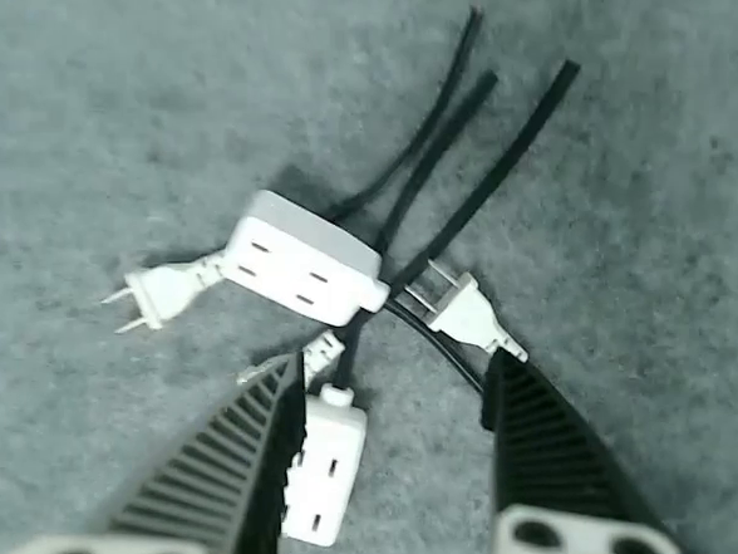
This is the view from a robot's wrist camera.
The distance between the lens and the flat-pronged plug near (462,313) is 215 mm.
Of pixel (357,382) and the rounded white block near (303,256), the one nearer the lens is the rounded white block near (303,256).
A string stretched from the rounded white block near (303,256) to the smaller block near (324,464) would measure 78 mm.
